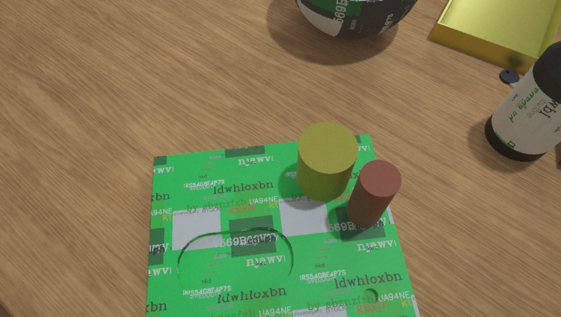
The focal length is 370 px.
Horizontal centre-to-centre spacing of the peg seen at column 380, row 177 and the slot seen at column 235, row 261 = 118 mm
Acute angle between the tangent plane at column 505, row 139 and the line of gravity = 0 degrees
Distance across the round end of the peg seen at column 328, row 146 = 48 mm
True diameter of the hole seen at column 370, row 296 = 12 mm
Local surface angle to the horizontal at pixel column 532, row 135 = 90 degrees
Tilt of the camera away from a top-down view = 29 degrees
